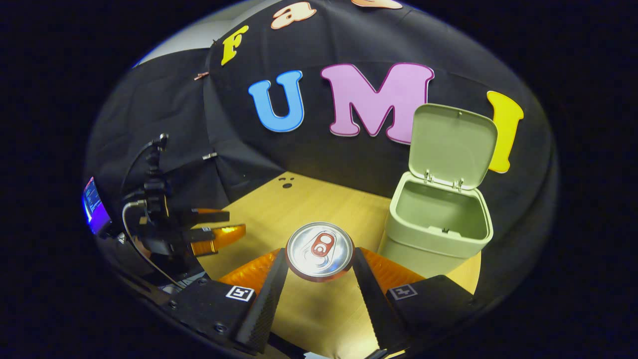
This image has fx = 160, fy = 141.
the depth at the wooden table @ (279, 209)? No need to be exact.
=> 683 millimeters
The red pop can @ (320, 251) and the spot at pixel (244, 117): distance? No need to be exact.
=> 875 millimeters
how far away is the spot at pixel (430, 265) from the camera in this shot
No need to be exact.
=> 187 millimeters
